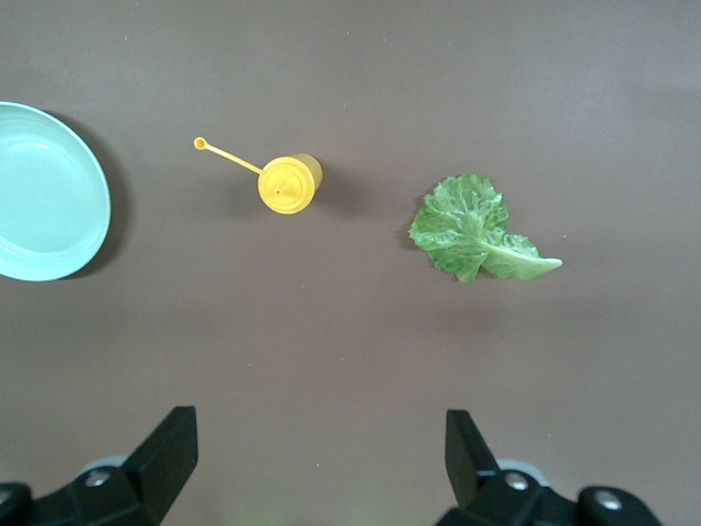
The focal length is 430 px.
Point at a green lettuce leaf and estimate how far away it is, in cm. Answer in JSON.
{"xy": [458, 225], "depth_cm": 49.0}
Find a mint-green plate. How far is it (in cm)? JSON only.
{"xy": [55, 192], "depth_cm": 48.7}
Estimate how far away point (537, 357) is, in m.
0.555
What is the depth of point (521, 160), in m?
0.487
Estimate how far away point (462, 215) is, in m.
0.487
